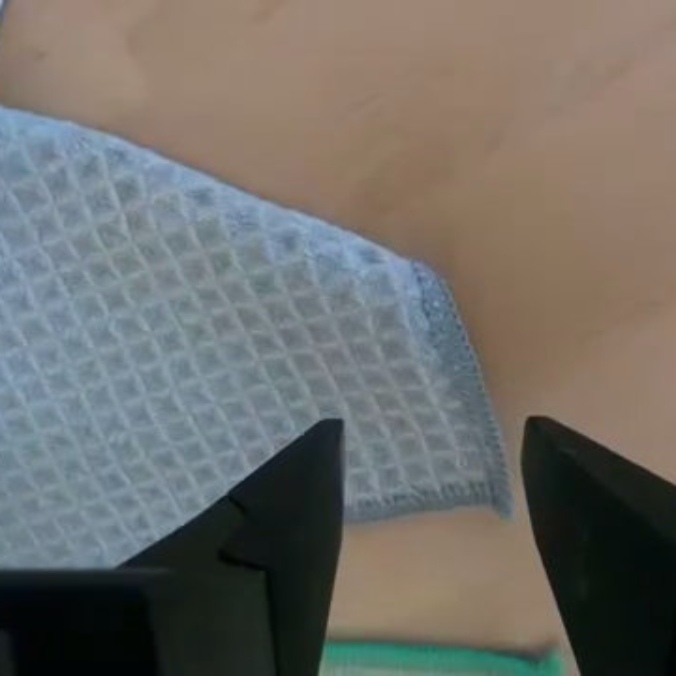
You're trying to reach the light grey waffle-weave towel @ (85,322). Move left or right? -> left
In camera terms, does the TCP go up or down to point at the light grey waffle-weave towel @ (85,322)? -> up
